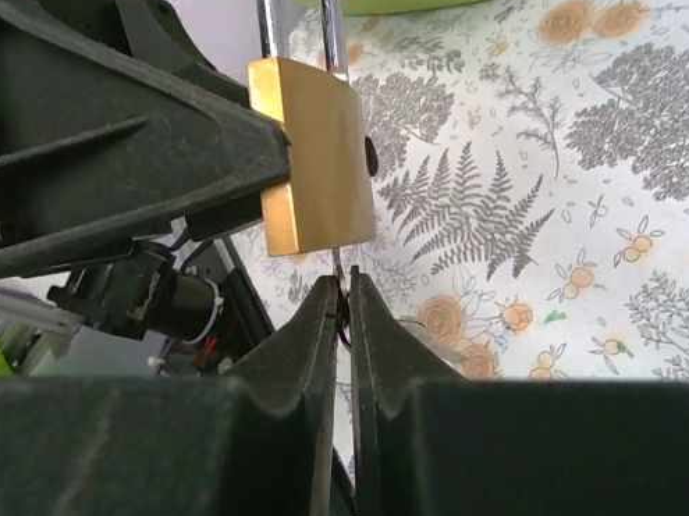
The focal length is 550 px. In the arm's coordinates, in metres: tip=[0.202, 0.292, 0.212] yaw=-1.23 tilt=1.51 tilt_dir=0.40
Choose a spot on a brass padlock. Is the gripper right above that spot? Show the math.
Brass padlock: at (316, 210)
Going straight down, the gripper lands at: (344, 286)
Gap right in the picture: about 0.013 m (measured in the arm's xy plane; from this camera angle, the point appears left of the landing spot)
Gap up in the picture: about 0.006 m
Picture right, in the arm's axes = (cos(yaw), sin(yaw)) = (cos(-1.23), sin(-1.23)) = (0.334, -0.942)
Picture up, in the arm's axes = (-sin(yaw), cos(yaw)) = (0.942, 0.334)
Move = gap right * picture right + gap up * picture up = 0.013 * (0.334, -0.942) + 0.006 * (0.942, 0.334) = (0.010, -0.010) m
Target = tip + move = (0.202, 0.292) + (0.010, -0.010) = (0.212, 0.282) m
Length of the move = sqrt(0.010^2 + (-0.010)^2) = 0.014 m
Lined up (within 0.02 m)? 0.014 < 0.02, so yes
